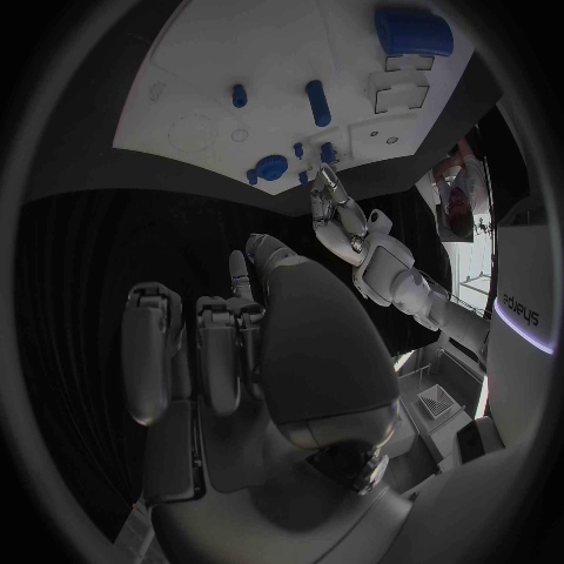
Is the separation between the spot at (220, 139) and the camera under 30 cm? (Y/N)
Y
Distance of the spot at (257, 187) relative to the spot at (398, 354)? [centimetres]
Estimated: 150.2 cm.
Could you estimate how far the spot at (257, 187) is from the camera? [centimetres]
That's 36.1 cm.
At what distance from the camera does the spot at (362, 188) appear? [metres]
0.492 m or so.
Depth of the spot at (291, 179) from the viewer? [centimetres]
I'd say 35.8 cm.
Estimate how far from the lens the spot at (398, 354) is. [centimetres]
The depth is 108.7 cm.
